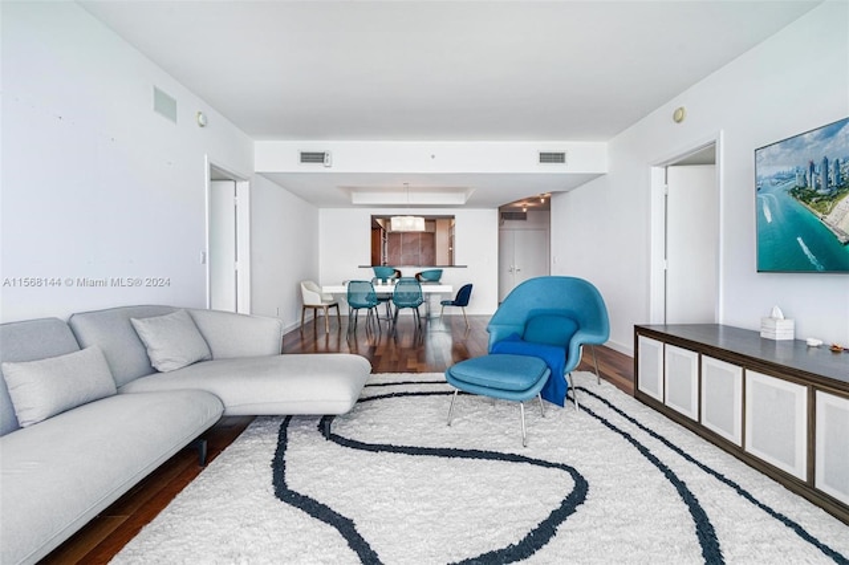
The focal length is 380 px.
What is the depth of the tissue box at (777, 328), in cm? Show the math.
Opposite edges: (760, 327), (794, 330)
Real span ≈ 21.0 cm
Span in the image = √((794 − 760)² + (330 − 327)²) = 34 px
Depth = focal length × real span ÷ span in the image = 380 × 21.0 ÷ 34 = 234.7 cm
